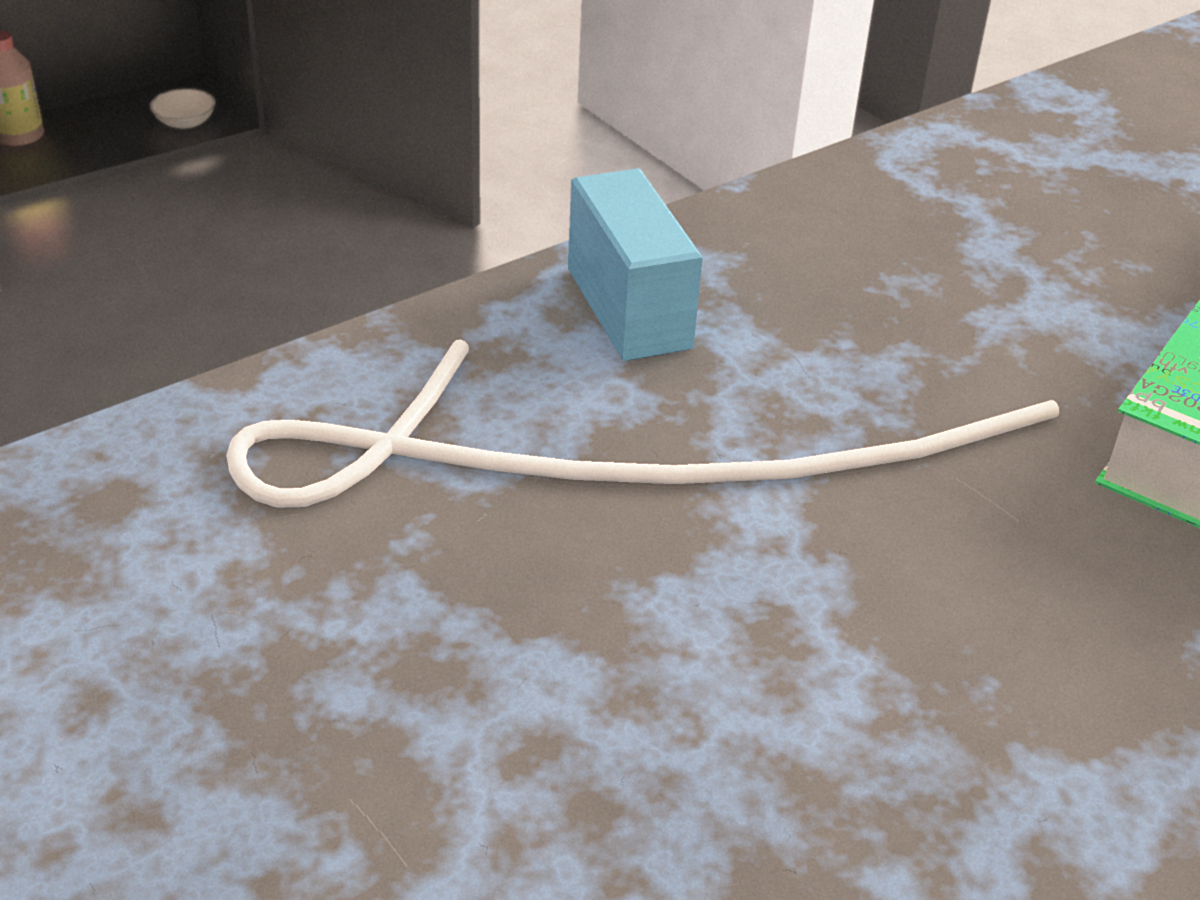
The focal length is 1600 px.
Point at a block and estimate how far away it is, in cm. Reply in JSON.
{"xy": [633, 264], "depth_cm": 42.8}
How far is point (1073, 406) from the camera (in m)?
0.442
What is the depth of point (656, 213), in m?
0.447
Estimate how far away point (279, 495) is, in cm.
39.3
